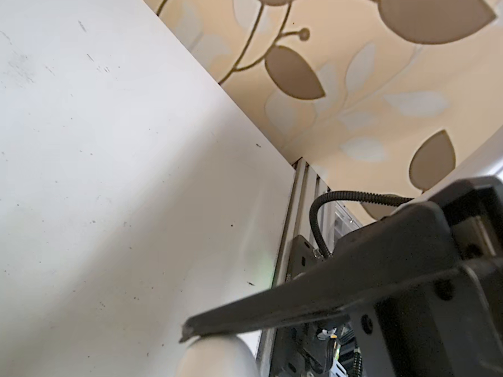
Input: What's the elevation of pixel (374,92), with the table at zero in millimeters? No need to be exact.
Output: 149 millimeters
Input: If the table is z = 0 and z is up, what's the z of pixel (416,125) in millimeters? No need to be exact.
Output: 167 millimeters
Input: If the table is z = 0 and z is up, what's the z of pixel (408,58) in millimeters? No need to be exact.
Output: 210 millimeters
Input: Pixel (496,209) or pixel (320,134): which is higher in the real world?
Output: pixel (496,209)
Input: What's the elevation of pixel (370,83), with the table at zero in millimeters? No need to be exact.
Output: 152 millimeters
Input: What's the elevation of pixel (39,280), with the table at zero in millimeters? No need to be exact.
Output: 0 millimeters
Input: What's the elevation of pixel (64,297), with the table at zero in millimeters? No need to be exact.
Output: 0 millimeters
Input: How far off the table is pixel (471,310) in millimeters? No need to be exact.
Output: 202 millimeters
